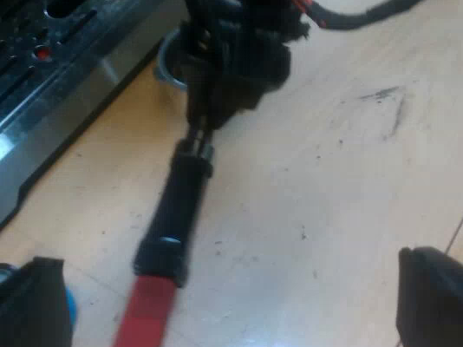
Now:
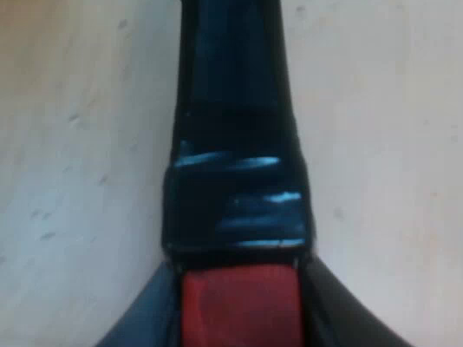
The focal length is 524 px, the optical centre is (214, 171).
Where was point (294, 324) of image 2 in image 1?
on the gripper
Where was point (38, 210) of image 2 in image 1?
[136, 206]
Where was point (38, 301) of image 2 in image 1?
[118, 257]
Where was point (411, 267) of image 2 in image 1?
[353, 319]
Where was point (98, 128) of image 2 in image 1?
hidden
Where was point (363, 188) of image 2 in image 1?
[339, 259]
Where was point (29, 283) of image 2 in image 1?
[117, 245]
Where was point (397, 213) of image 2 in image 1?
[356, 282]
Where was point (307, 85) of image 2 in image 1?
[325, 185]
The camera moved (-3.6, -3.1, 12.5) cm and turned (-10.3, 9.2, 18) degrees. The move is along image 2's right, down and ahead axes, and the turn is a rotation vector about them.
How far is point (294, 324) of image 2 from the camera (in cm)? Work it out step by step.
In image 1: it moves with the camera, so can't triangulate
Depth by eye ~ 8.8 cm
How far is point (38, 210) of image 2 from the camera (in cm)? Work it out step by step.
In image 1: (136, 206)
Lens distortion: small
Without the rotation = (136, 206) rotated by (10.3, -9.2, -18) degrees = (49, 149)
Shift in y = 149 - 210 = -61 px
Pixels from centre = 149 - 171 = -22 px
Depth = (focal length * move down - pixels from centre * move ahead) / shift = (524 * (-3.1) - (-22) * 12.5) / (-61) = (-1624.4 - (-275)) / (-61) = -1349.4 / (-61) = 22.1 cm
